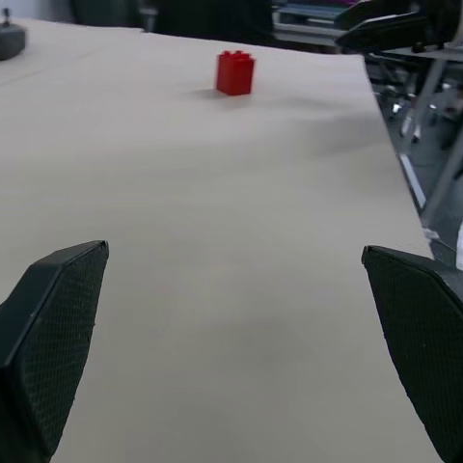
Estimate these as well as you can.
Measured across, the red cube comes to 4.2cm.
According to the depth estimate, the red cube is 41.6cm from the camera.
